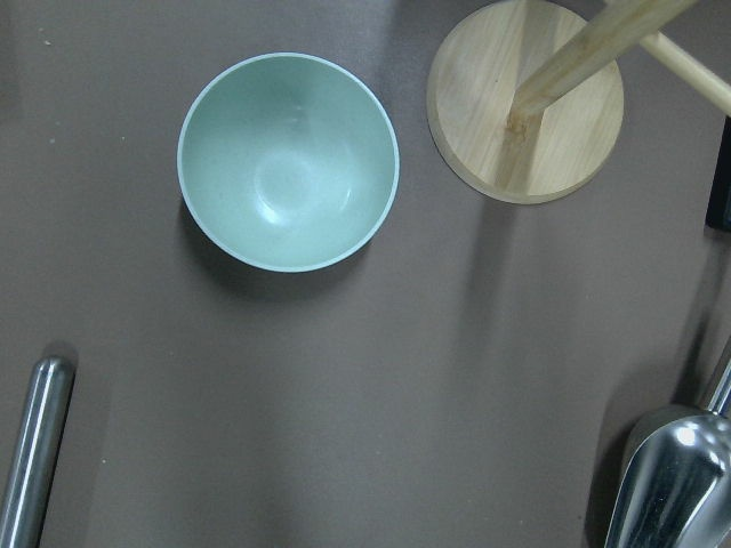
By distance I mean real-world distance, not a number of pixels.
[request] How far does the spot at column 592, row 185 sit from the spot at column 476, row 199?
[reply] 91 mm
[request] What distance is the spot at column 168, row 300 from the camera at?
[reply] 367 mm
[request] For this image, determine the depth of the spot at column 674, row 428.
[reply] 365 mm
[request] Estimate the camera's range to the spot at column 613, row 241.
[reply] 401 mm
